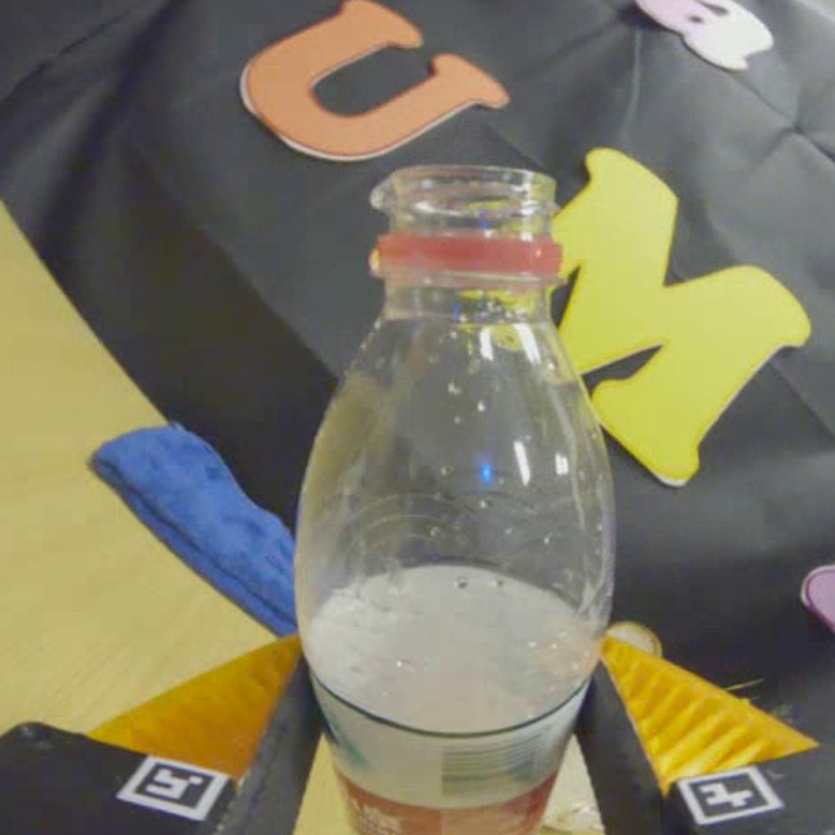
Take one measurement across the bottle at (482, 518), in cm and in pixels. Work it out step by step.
Actual size ~ 5.8 cm
Opposite edges: (298, 518), (611, 518)
Size in the image = 611 - 298 = 313 px
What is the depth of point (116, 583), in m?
0.323
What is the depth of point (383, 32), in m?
0.731
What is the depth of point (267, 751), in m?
0.081
